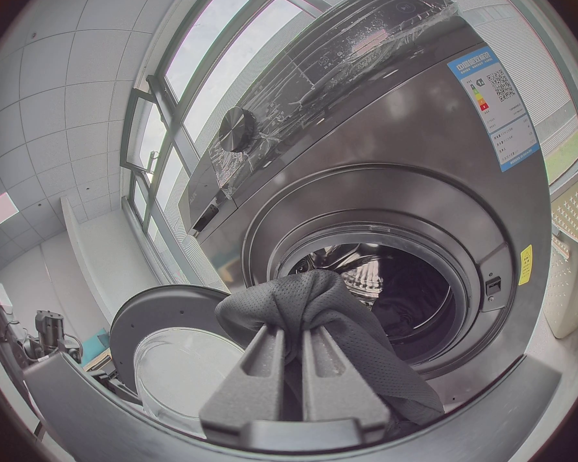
How far away from the viewer does the spot at pixel x=248, y=146 sit? Tell me briefly. -> 19.5 centimeters or so.
What's the camera's distance to the spot at pixel x=204, y=138? Tell me briefly. -> I'd estimate 127.9 centimeters.
Can you tell how much farther the camera is from the spot at pixel x=211, y=89 than from the spot at pixel x=390, y=175? Tell me briefly. -> by 90.5 centimeters
how far away is the spot at pixel x=176, y=113 from the camera in this shot
Tell me briefly. -> About 126.9 centimeters.
The spot at pixel x=172, y=88 vs the spot at pixel x=188, y=200: is the first one farther from the camera? -> Yes
Taking depth into account, what's the distance between the spot at pixel x=211, y=89 and the spot at pixel x=204, y=138? Tell me briefly. -> My estimate is 44.1 centimeters.
If you stretched a string from the spot at pixel x=390, y=175 straight to the spot at pixel x=248, y=146, how long would it be? Tell me briefly. -> Just about 16.7 centimeters.
